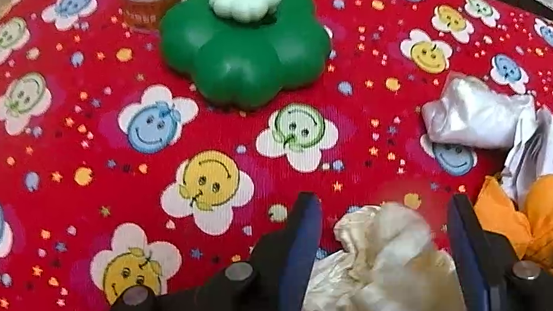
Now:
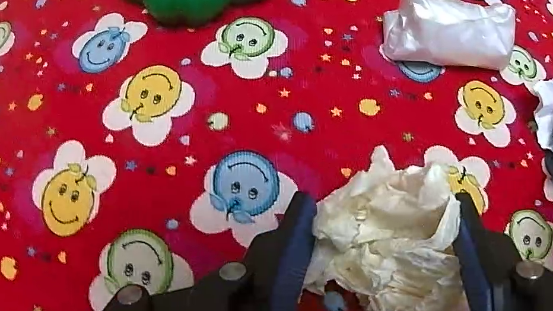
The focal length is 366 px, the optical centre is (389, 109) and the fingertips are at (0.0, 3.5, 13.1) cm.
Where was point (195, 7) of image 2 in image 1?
[248, 93]
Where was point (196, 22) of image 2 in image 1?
[247, 107]
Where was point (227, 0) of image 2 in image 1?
[279, 87]
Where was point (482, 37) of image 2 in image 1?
[509, 123]
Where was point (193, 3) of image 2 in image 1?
[246, 89]
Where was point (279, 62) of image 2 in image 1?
[331, 155]
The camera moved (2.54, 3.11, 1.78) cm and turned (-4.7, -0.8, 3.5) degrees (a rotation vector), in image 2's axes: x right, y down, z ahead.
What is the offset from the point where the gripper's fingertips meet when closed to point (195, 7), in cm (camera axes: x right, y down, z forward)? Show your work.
Same point in image 1: (248, 93)
Lens distortion: too large to triangulate
Depth ≈ 15.0 cm
Right of the camera ≈ -9.1 cm
Down from the camera ≈ -4.8 cm
From the fingertips = (right, down, depth) − fingertips = (-9.1, -4.8, 15.0) − (0.0, 3.5, 13.1) = (-9.1, -8.3, 1.9) cm
If I closed now, would that point be between the fingertips? no
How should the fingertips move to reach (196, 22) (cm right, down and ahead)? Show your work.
Same point in image 1: (247, 107)
Lens distortion: too large to triangulate
Depth ≈ 15.5 cm
Right of the camera ≈ -9.3 cm
Down from the camera ≈ -4.2 cm
From the fingertips = (right, down, depth) − fingertips = (-9.3, -4.2, 15.5) − (0.0, 3.5, 13.1) = (-9.3, -7.7, 2.4) cm
If I closed now, would that point be between the fingertips? no
